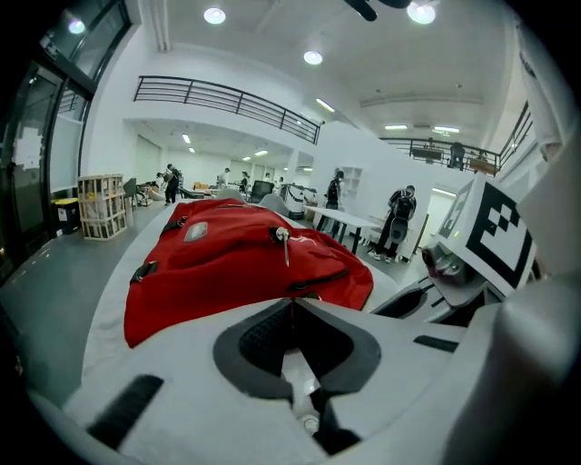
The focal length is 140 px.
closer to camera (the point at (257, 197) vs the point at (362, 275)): The point at (362, 275).
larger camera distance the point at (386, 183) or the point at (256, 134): The point at (256, 134).
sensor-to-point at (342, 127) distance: 3.67 m.
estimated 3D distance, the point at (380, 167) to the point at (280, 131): 3.22 m.
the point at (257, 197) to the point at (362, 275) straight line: 3.00 m.
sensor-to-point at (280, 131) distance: 3.84 m.
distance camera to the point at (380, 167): 2.95 m.
